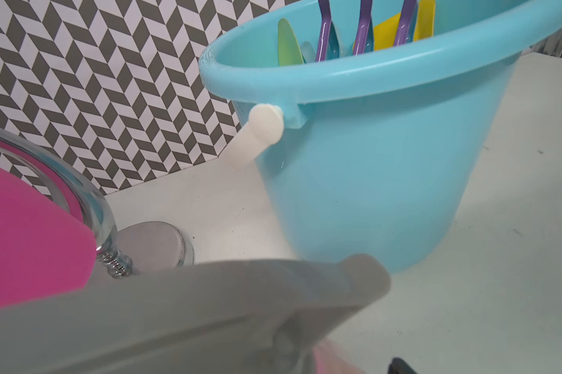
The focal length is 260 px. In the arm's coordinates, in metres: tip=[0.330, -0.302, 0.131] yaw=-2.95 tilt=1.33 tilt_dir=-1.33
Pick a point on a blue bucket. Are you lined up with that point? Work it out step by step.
Blue bucket: at (366, 171)
Going straight down, the gripper lands at: (260, 358)
Error right in the picture ≈ 0.062 m
Error up in the picture ≈ 0.086 m
Picture right, in the arm's axes = (cos(yaw), sin(yaw)) = (cos(-2.95), sin(-2.95)) = (-0.982, -0.190)
Picture up, in the arm's axes = (-sin(yaw), cos(yaw)) = (0.190, -0.982)
Move = error right × picture right + error up × picture up = 0.062 × (-0.982, -0.190) + 0.086 × (0.190, -0.982) = (-0.045, -0.096) m
Goal = tip + move = (0.330, -0.302) + (-0.045, -0.096) = (0.285, -0.398) m
Distance to move = √((-0.045)² + (-0.096)²) = 0.106 m
Lined up (within 0.02 m)? 0.106 ≥ 0.02, so no
